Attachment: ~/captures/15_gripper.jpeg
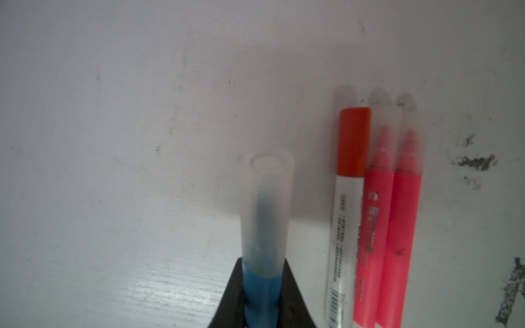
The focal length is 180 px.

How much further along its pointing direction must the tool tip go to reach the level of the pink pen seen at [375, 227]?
2.1 cm
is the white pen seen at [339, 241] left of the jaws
no
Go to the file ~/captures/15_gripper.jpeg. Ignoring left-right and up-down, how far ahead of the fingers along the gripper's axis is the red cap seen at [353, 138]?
4.1 cm
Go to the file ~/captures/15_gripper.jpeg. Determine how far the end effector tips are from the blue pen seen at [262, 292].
2.4 cm
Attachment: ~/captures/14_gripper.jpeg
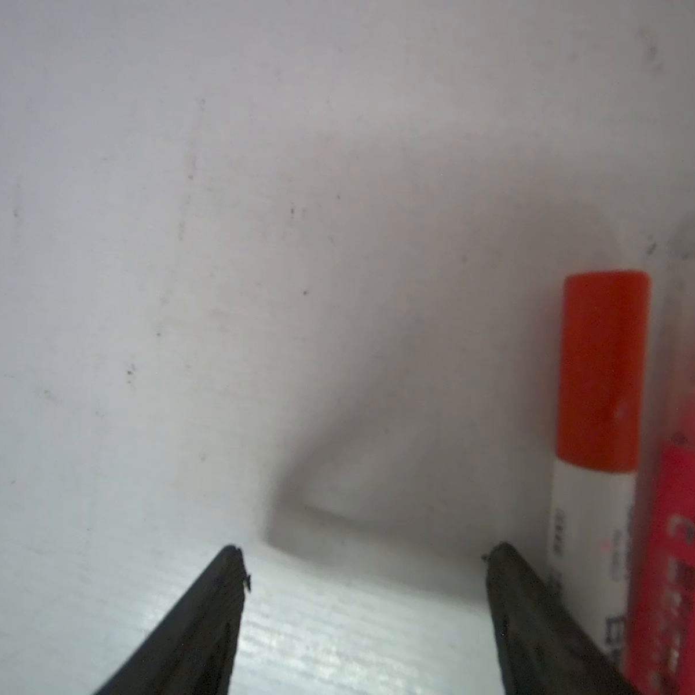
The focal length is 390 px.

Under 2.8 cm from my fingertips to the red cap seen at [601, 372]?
no
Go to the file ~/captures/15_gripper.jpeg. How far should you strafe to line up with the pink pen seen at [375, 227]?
right 7.0 cm
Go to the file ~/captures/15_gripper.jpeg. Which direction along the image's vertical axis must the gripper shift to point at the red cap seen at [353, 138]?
up
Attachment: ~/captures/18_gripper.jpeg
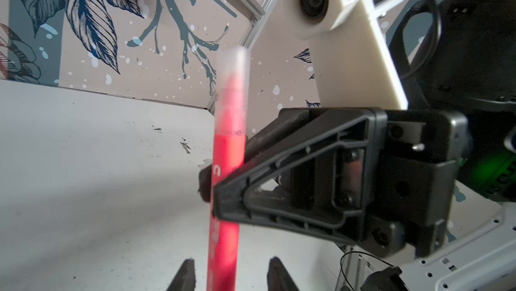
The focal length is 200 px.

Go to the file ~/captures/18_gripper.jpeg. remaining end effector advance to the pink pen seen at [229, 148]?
2.3 cm
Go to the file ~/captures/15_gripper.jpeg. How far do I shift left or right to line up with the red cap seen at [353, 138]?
right 5.6 cm
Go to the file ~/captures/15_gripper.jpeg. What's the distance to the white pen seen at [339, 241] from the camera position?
11.3 cm
